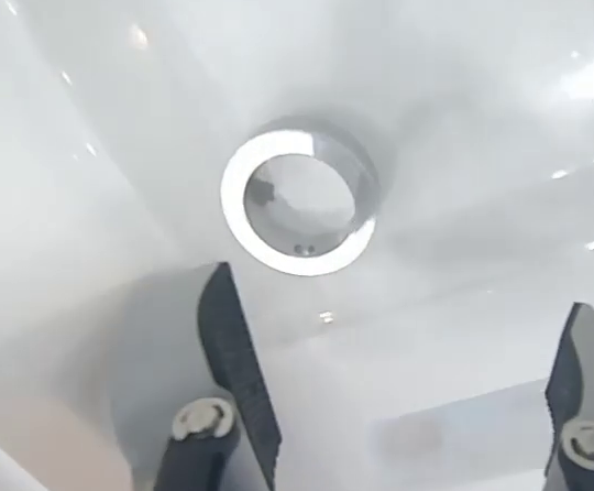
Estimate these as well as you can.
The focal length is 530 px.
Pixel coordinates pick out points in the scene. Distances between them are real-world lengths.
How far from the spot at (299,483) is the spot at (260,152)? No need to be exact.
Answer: 7 in
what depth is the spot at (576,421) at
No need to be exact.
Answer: 3 in
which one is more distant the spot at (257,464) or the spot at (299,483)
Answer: The spot at (299,483)
